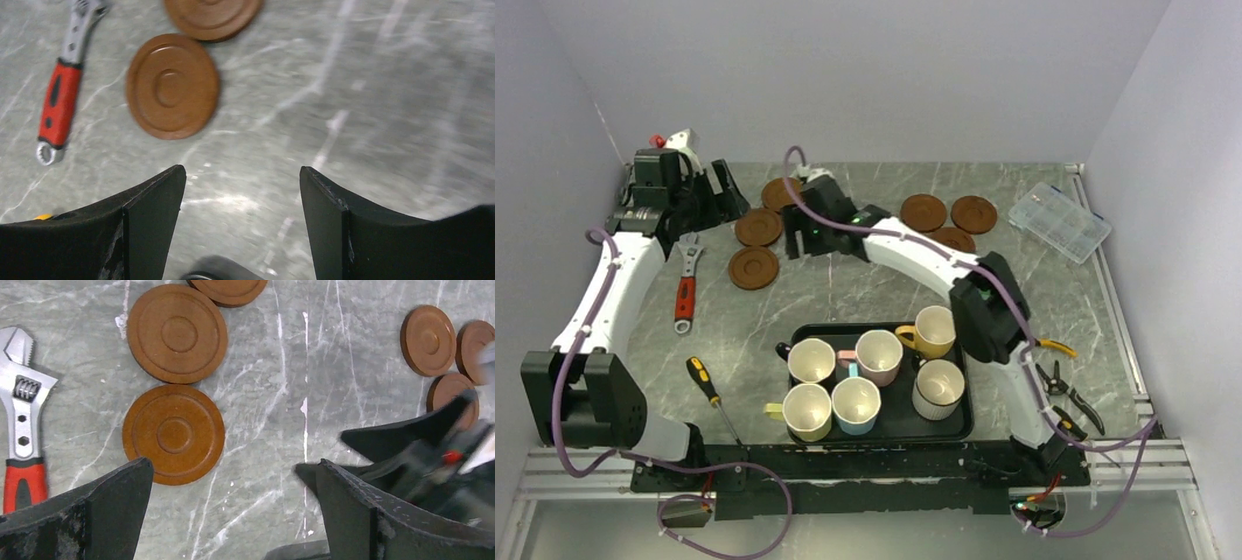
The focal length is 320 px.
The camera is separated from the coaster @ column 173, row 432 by 34.4 centimeters.
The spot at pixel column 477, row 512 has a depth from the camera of 19.4 centimeters.
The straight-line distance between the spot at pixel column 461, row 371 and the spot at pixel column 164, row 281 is 48.7 centimeters.
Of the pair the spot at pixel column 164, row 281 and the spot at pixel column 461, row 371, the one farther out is the spot at pixel column 461, row 371.
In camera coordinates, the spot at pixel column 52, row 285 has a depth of 31.4 centimeters.
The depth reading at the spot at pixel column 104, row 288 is 33.2 centimeters.
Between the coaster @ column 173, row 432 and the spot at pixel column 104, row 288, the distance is 16.8 centimeters.
